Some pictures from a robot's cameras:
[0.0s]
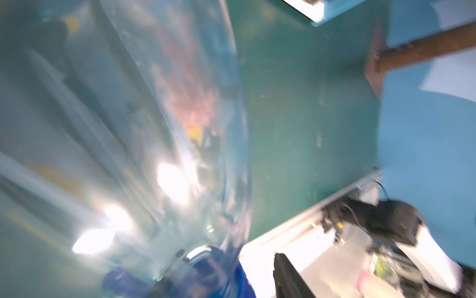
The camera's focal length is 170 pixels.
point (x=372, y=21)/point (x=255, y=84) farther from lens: point (x=372, y=21)
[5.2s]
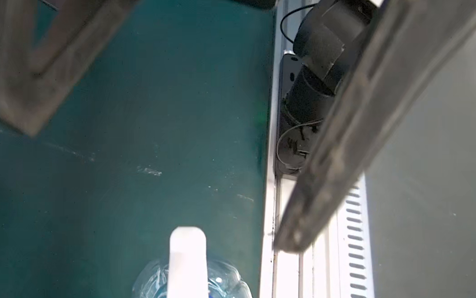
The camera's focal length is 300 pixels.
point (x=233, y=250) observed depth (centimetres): 32.2
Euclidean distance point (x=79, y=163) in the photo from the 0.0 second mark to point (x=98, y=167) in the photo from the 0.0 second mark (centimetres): 1.3
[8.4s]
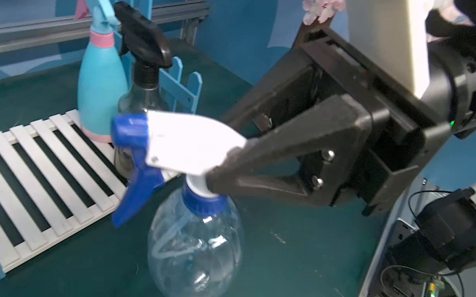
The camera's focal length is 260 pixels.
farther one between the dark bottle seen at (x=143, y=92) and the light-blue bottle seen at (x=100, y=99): light-blue bottle
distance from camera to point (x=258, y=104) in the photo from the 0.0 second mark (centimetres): 24.3
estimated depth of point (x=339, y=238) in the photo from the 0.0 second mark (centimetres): 46.6
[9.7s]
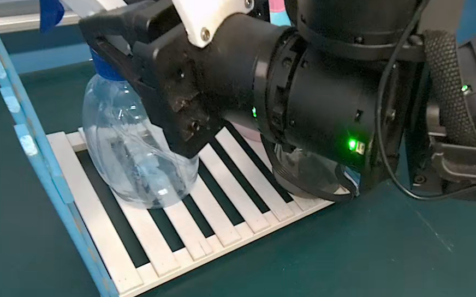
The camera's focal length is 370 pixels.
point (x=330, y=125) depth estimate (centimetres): 16.9
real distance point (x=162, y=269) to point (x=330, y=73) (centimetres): 24.0
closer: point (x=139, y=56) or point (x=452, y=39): point (x=452, y=39)
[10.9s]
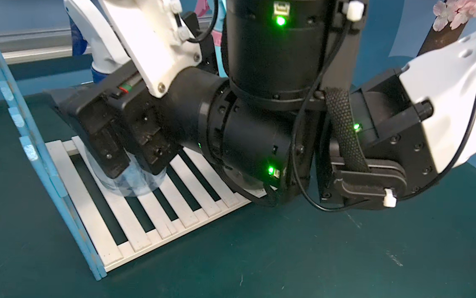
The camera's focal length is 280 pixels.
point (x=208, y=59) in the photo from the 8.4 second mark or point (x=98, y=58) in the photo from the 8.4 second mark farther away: point (x=208, y=59) in the photo from the 8.4 second mark
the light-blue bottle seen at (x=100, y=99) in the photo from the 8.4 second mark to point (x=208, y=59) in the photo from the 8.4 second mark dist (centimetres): 42.9
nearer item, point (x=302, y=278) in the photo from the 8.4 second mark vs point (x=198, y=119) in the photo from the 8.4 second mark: point (x=198, y=119) in the photo from the 8.4 second mark
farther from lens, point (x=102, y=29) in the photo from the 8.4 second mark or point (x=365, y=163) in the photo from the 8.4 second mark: point (x=102, y=29) in the photo from the 8.4 second mark
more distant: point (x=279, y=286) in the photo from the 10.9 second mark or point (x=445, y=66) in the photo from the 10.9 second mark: point (x=279, y=286) in the photo from the 10.9 second mark
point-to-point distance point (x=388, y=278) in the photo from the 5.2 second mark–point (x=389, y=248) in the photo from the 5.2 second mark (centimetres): 3.4
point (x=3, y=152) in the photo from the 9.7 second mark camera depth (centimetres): 45.5
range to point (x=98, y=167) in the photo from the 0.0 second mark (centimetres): 14.4
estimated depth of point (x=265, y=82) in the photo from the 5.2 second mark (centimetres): 46.3
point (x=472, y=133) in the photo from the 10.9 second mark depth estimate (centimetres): 14.9
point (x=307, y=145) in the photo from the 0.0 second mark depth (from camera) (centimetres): 32.7
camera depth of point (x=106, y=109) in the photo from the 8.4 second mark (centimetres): 38.4
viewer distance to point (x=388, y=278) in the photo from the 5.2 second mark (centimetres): 35.1
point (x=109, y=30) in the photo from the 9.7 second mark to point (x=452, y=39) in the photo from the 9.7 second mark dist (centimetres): 17.8
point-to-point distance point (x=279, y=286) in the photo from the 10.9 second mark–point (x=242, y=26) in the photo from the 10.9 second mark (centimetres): 26.9
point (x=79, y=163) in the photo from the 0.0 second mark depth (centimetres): 13.7
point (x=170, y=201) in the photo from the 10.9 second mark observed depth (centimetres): 37.7
